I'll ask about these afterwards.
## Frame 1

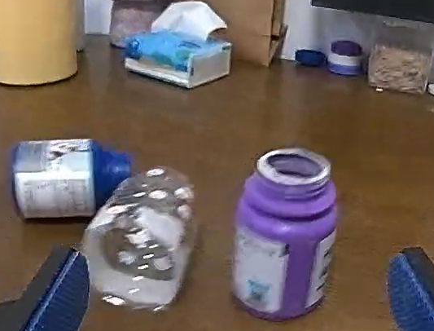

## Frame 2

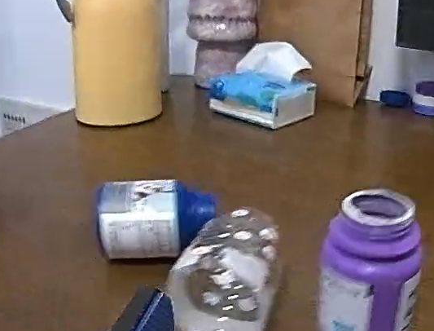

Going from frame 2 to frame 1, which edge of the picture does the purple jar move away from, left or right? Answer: right
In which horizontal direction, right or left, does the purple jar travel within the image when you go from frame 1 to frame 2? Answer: right
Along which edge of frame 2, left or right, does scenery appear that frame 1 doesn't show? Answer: left
